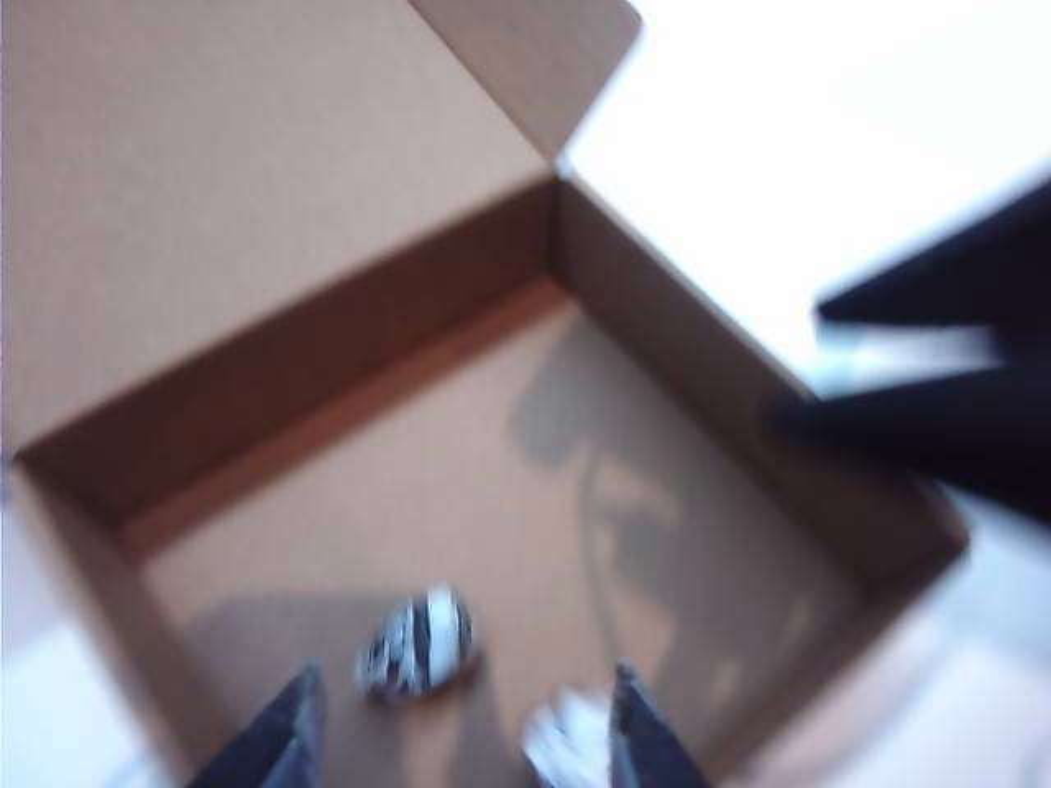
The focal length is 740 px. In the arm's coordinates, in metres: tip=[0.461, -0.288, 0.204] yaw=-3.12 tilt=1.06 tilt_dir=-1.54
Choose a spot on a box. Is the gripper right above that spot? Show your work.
Box: at (345, 357)
Spot straight below the gripper: below the image
Error right in the image ≈ -0.066 m
Error up in the image ≈ 0.141 m
Image right, in the arm's axes = (cos(yaw), sin(yaw)) = (cos(-3.12), sin(-3.12)) = (-1.000, -0.022)
Image up, in the arm's axes = (-sin(yaw), cos(yaw)) = (0.022, -1.000)
Move = error right × image right + error up × image up = -0.066 × (-1.000, -0.022) + 0.141 × (0.022, -1.000) = (0.069, -0.140) m
Target = tip + move = (0.461, -0.288) + (0.069, -0.140) = (0.530, -0.428) m
Length of the move = √(0.069² + (-0.140)²) = 0.156 m
Lined up (within 0.02 m)? 0.156 ≥ 0.02, so no
